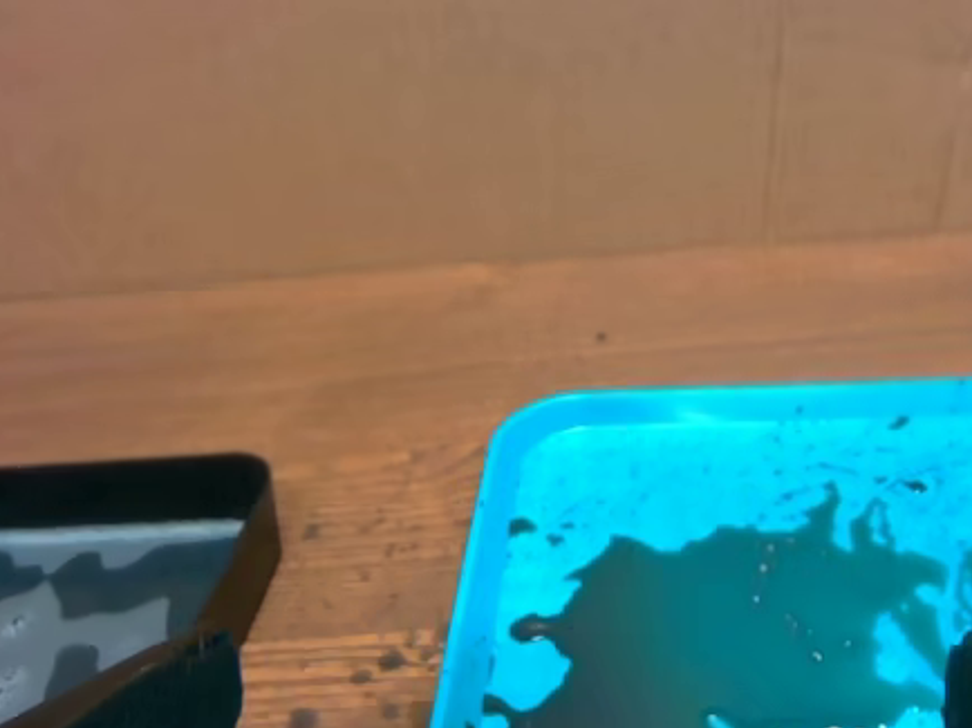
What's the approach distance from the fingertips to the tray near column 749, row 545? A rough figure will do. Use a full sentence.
In the pointing direction, the distance still to close between the jaws and the tray near column 749, row 545 is 7 inches.
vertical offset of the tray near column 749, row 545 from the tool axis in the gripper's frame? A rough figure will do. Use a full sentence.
The TCP, moving up or down in the end effector's frame to center on the tray near column 749, row 545, needs to go 5 inches down.
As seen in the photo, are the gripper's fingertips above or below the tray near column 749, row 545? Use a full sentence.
In the photo, the gripper's fingertips are below the tray near column 749, row 545.
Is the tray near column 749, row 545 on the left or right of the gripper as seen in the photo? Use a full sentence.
From the hand's current position, the tray near column 749, row 545 is to the right.
